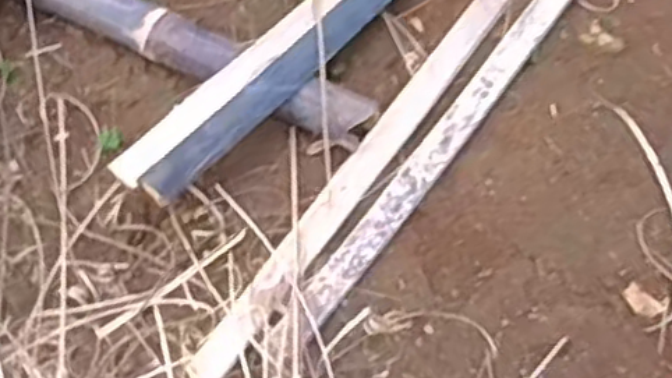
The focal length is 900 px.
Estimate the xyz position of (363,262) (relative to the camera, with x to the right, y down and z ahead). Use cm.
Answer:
(2.1, 5.9, 72.8)

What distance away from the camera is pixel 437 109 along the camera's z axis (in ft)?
2.599

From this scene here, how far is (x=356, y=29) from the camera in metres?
0.780

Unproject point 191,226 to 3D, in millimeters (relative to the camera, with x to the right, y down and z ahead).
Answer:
(-119, 31, 737)

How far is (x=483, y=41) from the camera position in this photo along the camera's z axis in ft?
2.690

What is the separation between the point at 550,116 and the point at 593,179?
6.6 cm

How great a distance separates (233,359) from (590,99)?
1.249 ft

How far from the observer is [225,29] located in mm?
813

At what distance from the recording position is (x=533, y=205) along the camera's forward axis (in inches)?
29.84

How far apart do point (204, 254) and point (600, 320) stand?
0.315 metres

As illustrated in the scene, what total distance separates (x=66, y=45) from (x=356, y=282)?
1.133ft

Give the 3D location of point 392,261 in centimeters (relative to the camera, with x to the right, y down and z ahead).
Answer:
(4.5, 5.9, 73.6)

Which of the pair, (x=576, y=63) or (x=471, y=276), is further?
(x=576, y=63)

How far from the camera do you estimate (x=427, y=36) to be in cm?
82.8

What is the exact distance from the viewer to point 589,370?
2.296 feet

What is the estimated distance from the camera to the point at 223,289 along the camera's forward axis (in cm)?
71.5

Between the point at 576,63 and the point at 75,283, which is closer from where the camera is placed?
the point at 75,283

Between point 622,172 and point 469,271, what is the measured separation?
0.520 ft

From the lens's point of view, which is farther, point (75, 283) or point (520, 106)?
point (520, 106)

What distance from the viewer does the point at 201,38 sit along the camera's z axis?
0.765 meters

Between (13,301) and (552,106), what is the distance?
48.4cm
